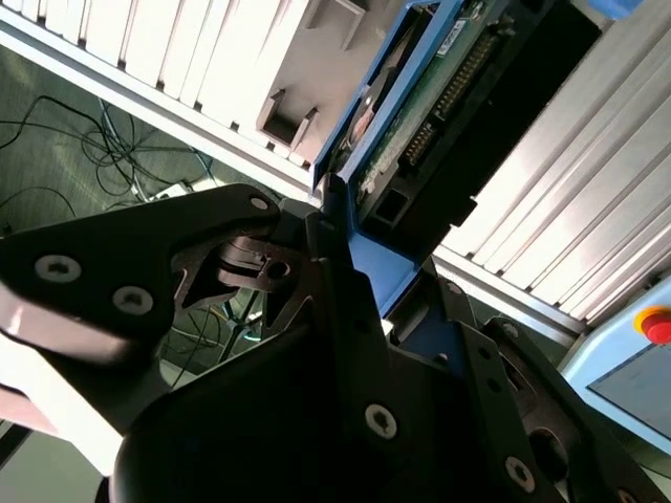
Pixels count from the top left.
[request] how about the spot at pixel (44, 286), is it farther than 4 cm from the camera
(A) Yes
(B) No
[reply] A
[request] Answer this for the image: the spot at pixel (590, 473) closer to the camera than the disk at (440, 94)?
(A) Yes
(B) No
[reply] A
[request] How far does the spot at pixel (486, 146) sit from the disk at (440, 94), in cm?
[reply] 2.0 cm
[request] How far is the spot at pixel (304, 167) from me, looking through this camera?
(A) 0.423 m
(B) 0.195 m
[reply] A
